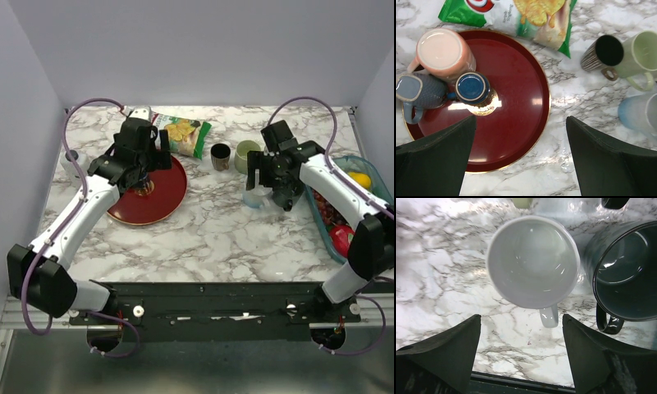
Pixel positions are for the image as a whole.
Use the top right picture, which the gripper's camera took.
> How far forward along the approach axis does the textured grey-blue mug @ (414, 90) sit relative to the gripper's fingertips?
approx. 9.5 centimetres
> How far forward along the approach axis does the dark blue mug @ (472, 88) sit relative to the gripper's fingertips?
approx. 11.2 centimetres
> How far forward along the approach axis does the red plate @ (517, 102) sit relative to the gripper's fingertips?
approx. 15.1 centimetres
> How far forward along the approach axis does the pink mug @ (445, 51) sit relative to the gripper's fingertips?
approx. 15.2 centimetres
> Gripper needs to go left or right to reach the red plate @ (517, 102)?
left
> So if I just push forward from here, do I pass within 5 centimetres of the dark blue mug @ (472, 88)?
no
